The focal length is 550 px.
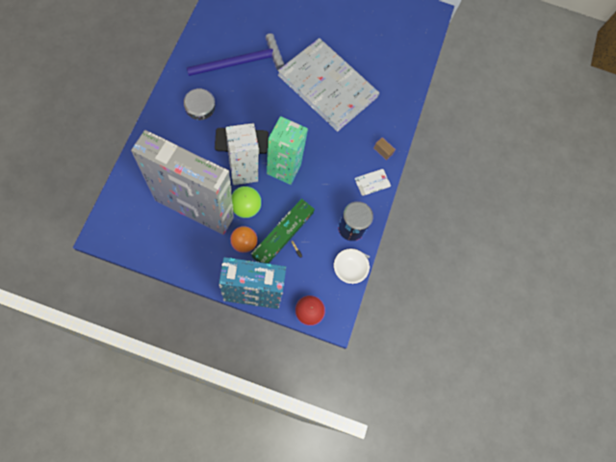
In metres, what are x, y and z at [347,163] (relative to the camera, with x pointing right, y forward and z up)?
(0.111, 1.531, 0.189)

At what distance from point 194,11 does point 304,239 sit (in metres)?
0.784

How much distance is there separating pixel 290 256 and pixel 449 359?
946 millimetres

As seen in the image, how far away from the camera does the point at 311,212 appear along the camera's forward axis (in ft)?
4.711

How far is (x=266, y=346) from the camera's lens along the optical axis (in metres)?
2.009

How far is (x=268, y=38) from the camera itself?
160.5cm

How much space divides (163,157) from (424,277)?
4.248ft

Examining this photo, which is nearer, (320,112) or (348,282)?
(348,282)

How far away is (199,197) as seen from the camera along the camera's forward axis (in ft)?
4.054

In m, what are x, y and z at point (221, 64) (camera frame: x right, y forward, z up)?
(-0.248, 1.566, 0.477)

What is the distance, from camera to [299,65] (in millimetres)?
1587

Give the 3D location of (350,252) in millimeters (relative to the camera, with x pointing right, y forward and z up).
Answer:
(111, 1431, -56)

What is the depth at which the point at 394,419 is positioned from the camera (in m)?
1.973

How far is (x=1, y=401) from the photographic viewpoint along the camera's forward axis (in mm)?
1865

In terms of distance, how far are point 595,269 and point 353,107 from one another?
1.319m

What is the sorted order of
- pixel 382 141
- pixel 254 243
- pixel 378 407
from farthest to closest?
1. pixel 378 407
2. pixel 382 141
3. pixel 254 243

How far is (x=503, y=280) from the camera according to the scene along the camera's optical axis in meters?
2.175

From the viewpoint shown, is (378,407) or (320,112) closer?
(320,112)

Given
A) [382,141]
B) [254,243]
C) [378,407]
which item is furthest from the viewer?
[378,407]

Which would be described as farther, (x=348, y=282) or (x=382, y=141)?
(x=382, y=141)

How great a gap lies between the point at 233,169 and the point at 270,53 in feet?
1.392

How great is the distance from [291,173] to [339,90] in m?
0.320

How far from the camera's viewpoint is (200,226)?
1.434 m
